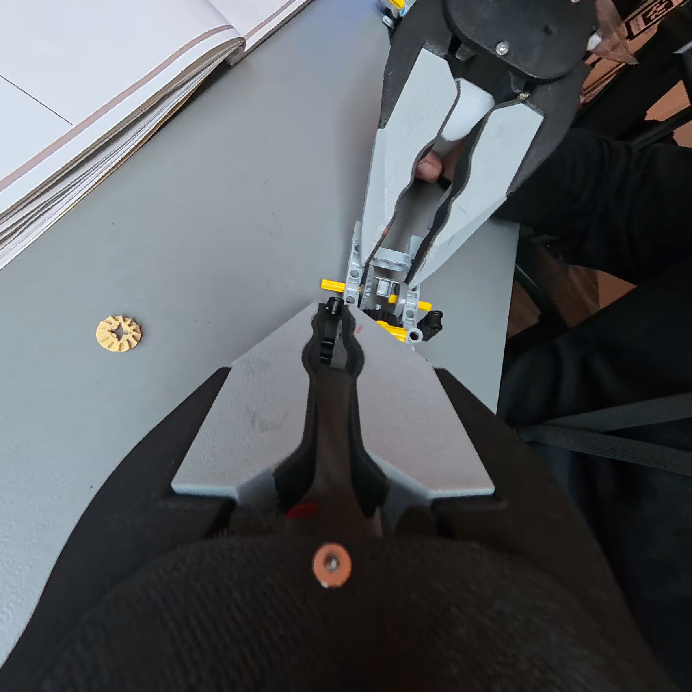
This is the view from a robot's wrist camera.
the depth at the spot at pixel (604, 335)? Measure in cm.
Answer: approximately 30.5 centimetres
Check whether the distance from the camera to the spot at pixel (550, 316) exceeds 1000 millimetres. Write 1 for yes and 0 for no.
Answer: 0
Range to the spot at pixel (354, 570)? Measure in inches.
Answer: approximately 2.0 inches
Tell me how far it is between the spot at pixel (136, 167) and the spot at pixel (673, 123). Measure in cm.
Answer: approximately 90.9 centimetres
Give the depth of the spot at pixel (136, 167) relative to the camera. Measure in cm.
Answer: approximately 12.9 centimetres
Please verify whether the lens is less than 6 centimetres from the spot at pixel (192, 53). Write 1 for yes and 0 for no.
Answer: 0
